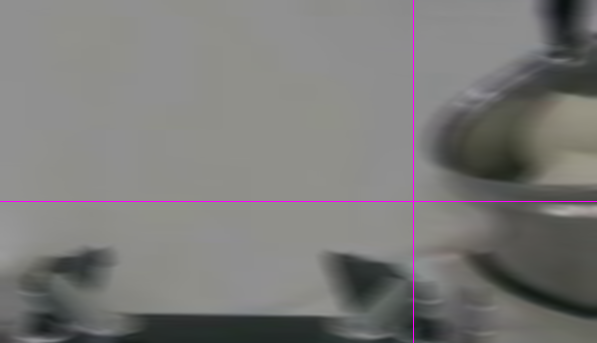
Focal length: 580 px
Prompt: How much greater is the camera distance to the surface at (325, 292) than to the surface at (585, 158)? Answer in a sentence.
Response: The depth gap between the surface at (585, 158) and the farther surface at (325, 292) is 14.3 inches.

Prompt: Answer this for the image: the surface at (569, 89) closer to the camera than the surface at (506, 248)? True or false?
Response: false

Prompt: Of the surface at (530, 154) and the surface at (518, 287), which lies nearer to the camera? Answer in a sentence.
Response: Of the surface at (530, 154) and the surface at (518, 287), nearest the camera position is the surface at (518, 287).

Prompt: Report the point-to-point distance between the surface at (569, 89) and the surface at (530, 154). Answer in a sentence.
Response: The Euclidean distance from the surface at (569, 89) to the surface at (530, 154) measures 2.4 inches.

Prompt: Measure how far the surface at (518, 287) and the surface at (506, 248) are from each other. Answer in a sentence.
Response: The real-world distance between the surface at (518, 287) and the surface at (506, 248) is approximately 1.1 inches.

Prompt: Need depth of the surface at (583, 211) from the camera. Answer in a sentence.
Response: The image puts the surface at (583, 211) at a depth of 11.7 inches.

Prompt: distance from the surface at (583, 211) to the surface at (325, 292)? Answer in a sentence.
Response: The vector from the surface at (583, 211) to the surface at (325, 292) has a length of 18.6 inches.

